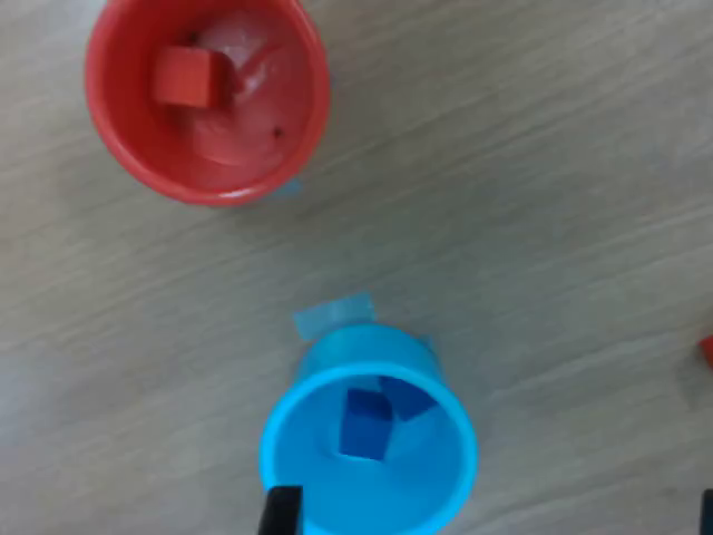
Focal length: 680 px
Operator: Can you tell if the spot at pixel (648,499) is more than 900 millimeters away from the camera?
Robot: No
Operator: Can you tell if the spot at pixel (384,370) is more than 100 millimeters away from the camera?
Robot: Yes
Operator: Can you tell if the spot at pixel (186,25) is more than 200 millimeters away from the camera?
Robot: Yes
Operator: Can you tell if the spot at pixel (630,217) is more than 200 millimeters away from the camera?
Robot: Yes
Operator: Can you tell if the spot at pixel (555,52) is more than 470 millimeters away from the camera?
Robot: No
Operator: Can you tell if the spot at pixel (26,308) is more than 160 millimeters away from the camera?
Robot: Yes
